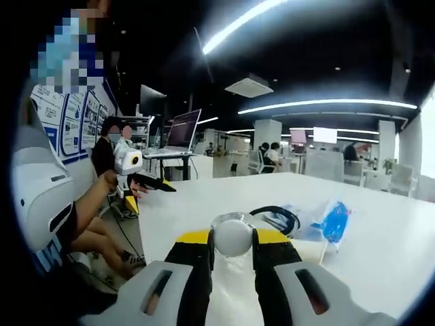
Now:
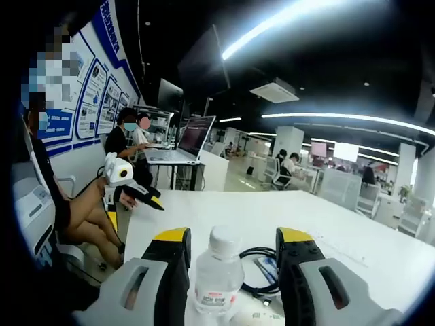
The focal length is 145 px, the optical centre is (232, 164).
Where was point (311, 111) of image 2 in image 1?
[286, 101]
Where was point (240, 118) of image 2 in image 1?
[218, 117]
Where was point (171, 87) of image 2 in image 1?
[151, 92]
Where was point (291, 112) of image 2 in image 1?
[268, 105]
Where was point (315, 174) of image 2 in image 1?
[298, 161]
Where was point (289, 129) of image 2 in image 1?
[267, 122]
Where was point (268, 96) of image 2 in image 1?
[243, 92]
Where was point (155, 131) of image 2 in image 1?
[135, 141]
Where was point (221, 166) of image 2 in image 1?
[207, 164]
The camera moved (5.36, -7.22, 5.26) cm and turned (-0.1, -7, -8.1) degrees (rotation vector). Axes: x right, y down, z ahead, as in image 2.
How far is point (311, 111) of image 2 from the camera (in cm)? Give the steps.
In image 1: (286, 101)
Lens distortion: too large to triangulate
Depth by eye ≈ 373.6 cm
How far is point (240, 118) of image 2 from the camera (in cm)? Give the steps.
In image 1: (218, 117)
Lens distortion: small
Without the rotation = (218, 117) rotated by (0.1, 7, 8.1) degrees = (242, 117)
Shift in x = 242 - 240 = 2 px, too small to triangulate
Depth by eye ≈ 515.5 cm
